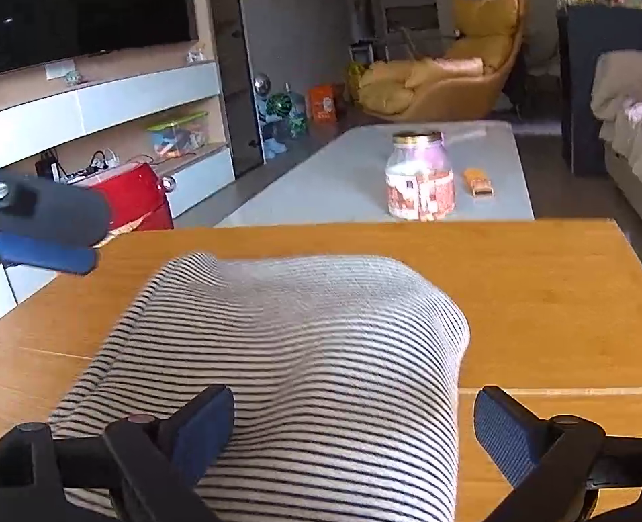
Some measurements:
| the point at [277, 169] rearward offset from the point at [490, 285] | 282 centimeters |
| greater camera distance (the point at [27, 129], the point at [508, 246]) | the point at [27, 129] |
| Distance (the point at [340, 4], the point at [253, 89]) | 285 centimeters |
| the point at [340, 4] camera depth | 527 centimeters |
